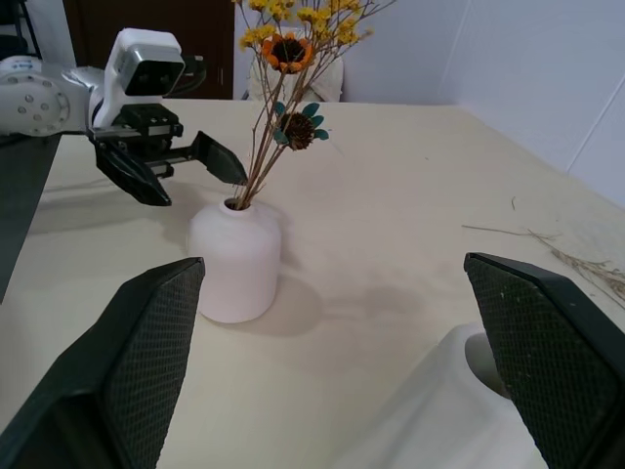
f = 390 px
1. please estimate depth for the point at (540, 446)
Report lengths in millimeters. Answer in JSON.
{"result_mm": 72}
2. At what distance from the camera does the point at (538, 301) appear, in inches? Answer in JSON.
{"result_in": 2.9}
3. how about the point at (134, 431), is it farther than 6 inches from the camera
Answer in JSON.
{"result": false}
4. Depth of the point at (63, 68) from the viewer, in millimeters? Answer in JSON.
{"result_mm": 320}
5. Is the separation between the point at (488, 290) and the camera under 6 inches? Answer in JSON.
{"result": true}
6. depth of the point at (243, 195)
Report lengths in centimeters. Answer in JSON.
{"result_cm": 27.8}
